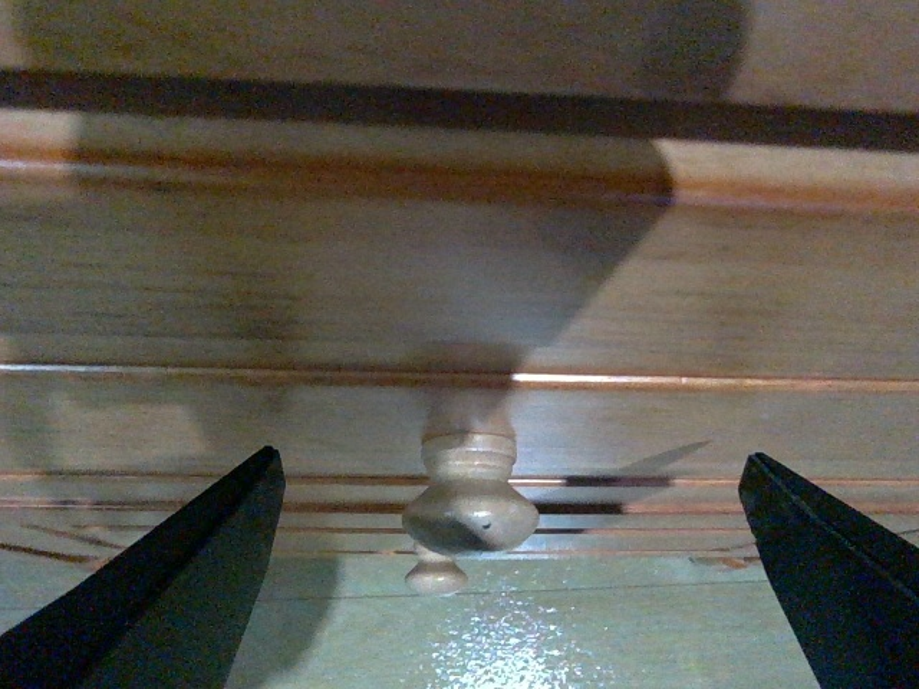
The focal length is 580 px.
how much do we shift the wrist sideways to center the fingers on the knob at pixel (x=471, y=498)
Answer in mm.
7 left
